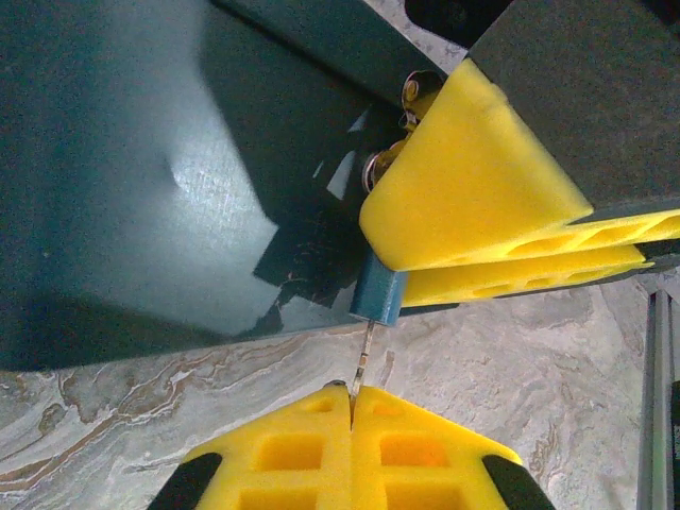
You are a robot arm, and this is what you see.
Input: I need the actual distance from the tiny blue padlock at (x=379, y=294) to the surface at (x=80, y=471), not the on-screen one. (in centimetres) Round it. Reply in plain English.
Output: Straight-line distance, the tiny blue padlock at (x=379, y=294) to the surface at (x=80, y=471): 13 centimeters.
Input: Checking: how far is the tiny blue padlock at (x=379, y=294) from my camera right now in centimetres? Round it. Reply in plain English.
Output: From where the picture was taken, the tiny blue padlock at (x=379, y=294) is about 9 centimeters away.
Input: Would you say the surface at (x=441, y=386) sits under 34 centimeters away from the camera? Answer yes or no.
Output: yes
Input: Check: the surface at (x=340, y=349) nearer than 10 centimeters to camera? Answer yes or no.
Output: no
